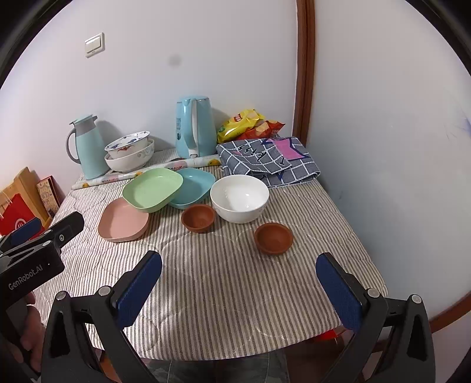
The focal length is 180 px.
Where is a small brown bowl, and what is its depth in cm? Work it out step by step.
Position in the image: (273, 238)
Endpoints: (254, 238), (293, 238)
Span in pixels = 293 - 254 = 39 px
Physical span ≈ 7.3 cm
Depth = focal length * physical span / span in pixels = 180 * 7.3 / 39 = 33.7 cm
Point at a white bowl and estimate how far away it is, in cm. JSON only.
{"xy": [239, 197], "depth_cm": 41.9}
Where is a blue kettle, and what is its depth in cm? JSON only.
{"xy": [197, 138], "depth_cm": 53.6}
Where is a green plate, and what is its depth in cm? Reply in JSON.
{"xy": [152, 189], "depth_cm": 42.5}
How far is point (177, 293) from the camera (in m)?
0.270
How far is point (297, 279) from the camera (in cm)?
29.1
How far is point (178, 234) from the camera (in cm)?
36.8
